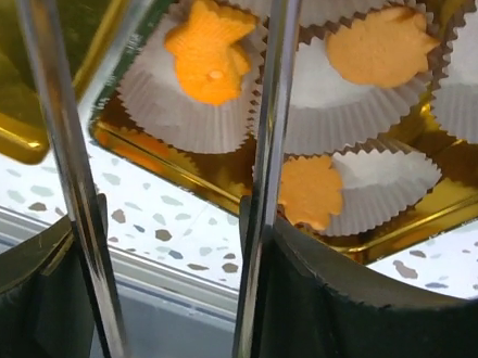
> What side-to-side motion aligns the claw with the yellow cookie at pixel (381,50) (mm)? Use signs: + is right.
+83
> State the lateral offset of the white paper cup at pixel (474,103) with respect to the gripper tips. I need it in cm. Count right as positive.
+12.4
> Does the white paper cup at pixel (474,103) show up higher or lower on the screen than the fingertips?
higher
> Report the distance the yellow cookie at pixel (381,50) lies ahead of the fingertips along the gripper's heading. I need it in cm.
5.8
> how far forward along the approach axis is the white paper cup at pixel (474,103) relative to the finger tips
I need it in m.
0.046
